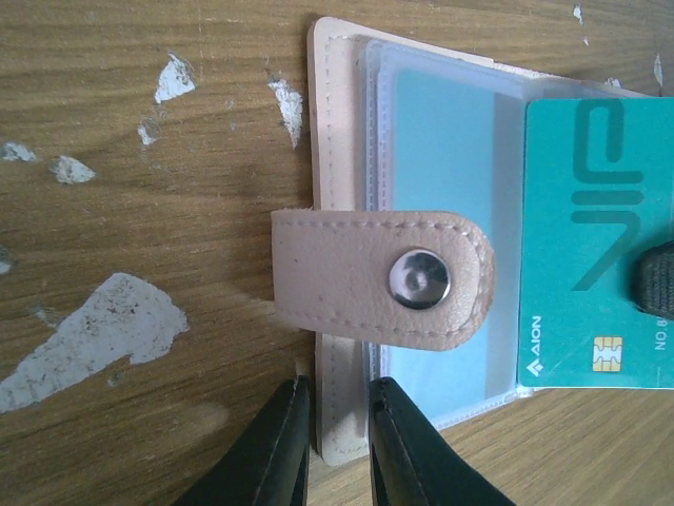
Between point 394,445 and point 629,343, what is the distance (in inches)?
3.49

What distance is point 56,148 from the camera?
7.1 centimetres

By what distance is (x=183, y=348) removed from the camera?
8.4cm

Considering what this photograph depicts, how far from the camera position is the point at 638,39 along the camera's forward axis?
0.523ft

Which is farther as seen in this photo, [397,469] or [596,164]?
[596,164]

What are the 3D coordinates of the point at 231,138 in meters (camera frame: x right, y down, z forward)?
(-0.022, -0.025, 0.086)

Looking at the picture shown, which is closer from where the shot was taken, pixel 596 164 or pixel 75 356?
pixel 75 356

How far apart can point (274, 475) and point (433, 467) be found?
0.078 ft

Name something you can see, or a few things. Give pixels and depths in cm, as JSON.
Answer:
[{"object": "teal-green credit card", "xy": [590, 211], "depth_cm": 11.3}]

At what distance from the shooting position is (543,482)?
0.151 metres

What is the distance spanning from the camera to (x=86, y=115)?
0.073 m

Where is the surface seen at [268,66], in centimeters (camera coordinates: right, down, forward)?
(-1.4, -4.1, 8.8)

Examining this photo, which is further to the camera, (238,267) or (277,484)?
(238,267)

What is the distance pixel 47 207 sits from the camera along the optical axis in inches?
2.80

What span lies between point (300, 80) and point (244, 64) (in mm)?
13

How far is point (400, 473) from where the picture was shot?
0.206ft

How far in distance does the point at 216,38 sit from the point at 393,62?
0.039m

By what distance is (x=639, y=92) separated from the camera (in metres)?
0.163
